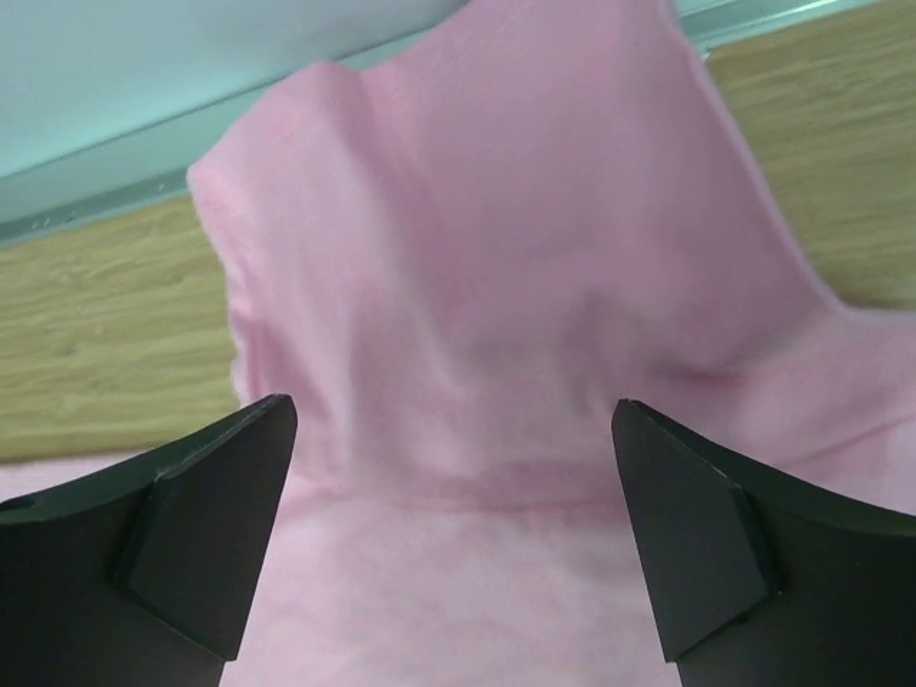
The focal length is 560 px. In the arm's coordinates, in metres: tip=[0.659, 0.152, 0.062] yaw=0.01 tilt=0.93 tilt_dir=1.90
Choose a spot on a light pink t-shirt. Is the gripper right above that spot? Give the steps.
Light pink t-shirt: at (507, 229)
Spot straight below the gripper: (482, 400)
Gap right in the image: about 0.010 m
Gap up in the image: about 0.051 m
Image right, in the arm's axes = (cos(yaw), sin(yaw)) = (cos(0.01), sin(0.01)) = (1.000, 0.010)
Image up, in the arm's axes = (-sin(yaw), cos(yaw)) = (-0.010, 1.000)
Move = gap right * image right + gap up * image up = 0.010 * (1.000, 0.010) + 0.051 * (-0.010, 1.000) = (0.009, 0.051) m
Goal = tip + move = (0.659, 0.152) + (0.009, 0.051) = (0.668, 0.203) m
Distance to move = sqrt(0.009^2 + 0.051^2) = 0.052 m
Lined up (within 0.02 m)? 0.052 >= 0.02, so no
